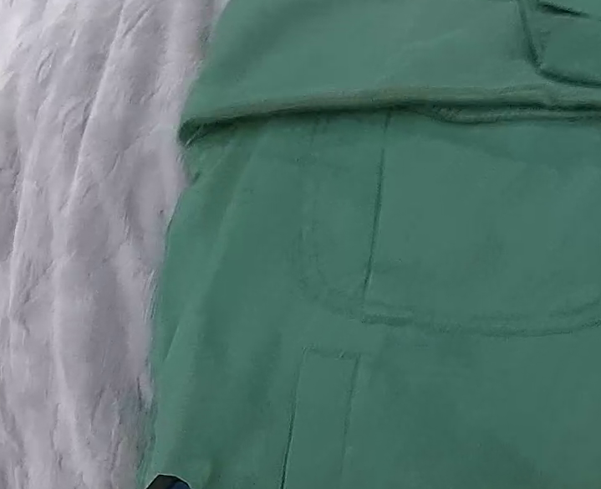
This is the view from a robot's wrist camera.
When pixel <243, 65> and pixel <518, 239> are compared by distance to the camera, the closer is pixel <518, 239>.
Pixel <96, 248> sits ten inches from the camera.
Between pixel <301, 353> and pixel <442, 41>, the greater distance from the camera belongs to pixel <442, 41>.
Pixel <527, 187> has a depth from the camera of eight inches.
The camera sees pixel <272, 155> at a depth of nine inches.
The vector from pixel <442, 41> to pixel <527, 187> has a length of three inches.
